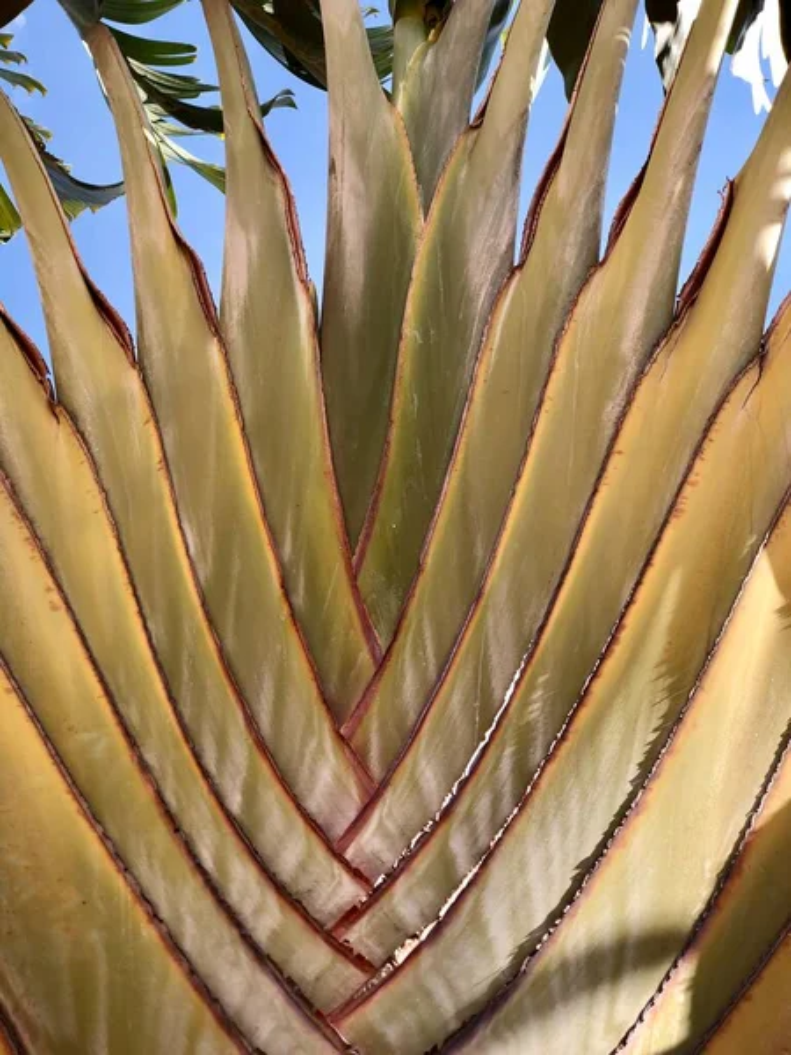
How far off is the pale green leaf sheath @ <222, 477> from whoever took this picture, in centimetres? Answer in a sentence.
Seen from the camera, the pale green leaf sheath @ <222, 477> lies at a depth of 204.5 cm.

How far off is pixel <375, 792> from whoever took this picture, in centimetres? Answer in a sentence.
Seen from the camera, pixel <375, 792> lies at a depth of 195.2 cm.

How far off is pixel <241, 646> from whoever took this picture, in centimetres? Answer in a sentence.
Seen from the camera, pixel <241, 646> lies at a depth of 199.0 cm.

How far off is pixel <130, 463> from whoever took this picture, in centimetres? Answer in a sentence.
Seen from the camera, pixel <130, 463> lies at a depth of 201.3 cm.

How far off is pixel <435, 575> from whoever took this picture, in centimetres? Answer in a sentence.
Seen from the camera, pixel <435, 575> lies at a depth of 202.4 cm.

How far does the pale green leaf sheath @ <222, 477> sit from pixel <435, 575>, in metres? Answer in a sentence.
Pixel <435, 575> and the pale green leaf sheath @ <222, 477> sit about 0.312 m from each other.

